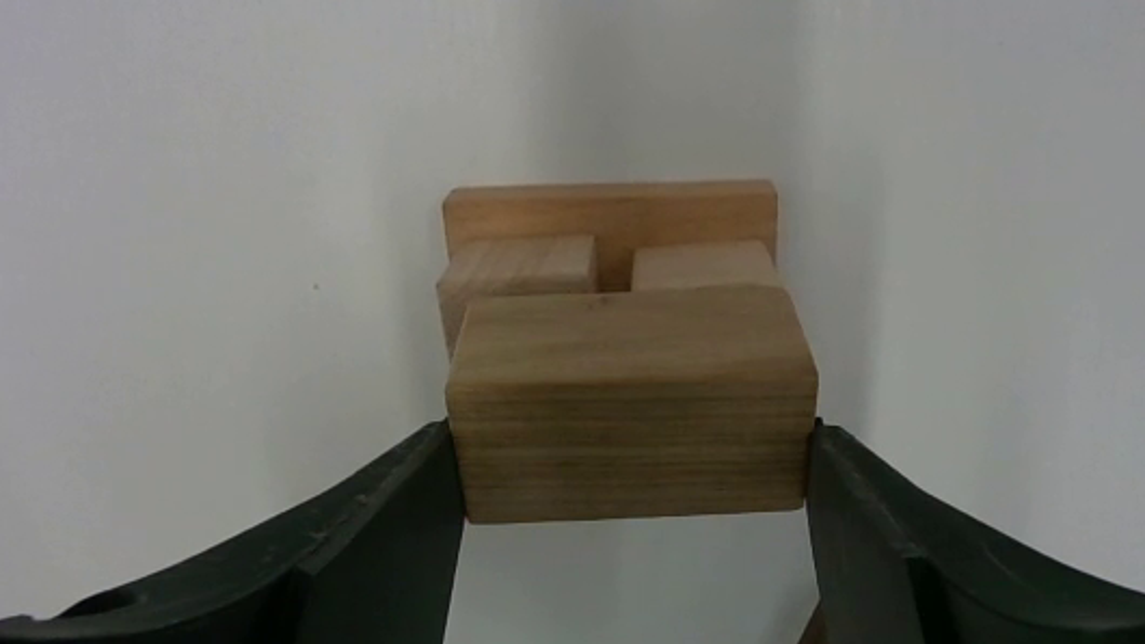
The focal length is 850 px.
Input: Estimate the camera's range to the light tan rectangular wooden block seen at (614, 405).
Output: Roughly 13.7 cm from the viewpoint.
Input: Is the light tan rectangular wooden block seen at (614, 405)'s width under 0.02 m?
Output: no
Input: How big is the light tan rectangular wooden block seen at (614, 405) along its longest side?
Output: It's 5.9 cm long.
